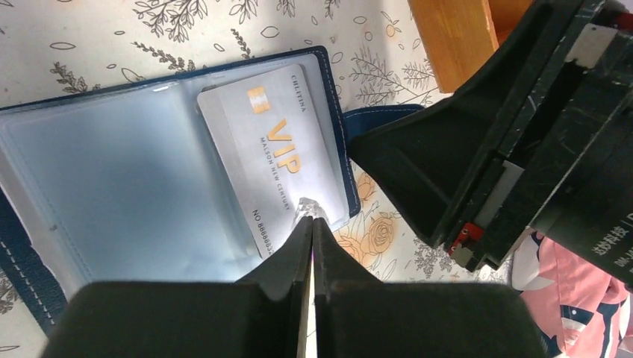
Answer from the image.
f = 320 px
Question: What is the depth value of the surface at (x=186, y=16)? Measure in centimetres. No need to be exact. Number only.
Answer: 14

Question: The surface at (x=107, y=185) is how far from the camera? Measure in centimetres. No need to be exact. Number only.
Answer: 12

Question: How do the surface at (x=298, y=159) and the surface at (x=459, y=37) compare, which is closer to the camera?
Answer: surface at (x=298, y=159)

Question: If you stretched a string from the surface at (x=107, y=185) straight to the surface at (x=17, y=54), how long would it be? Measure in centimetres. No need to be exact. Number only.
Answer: 5

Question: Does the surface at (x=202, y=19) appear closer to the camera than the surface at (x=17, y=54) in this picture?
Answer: no

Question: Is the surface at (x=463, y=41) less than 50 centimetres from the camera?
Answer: yes

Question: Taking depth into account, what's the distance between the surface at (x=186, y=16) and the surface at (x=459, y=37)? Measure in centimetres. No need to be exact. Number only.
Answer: 18

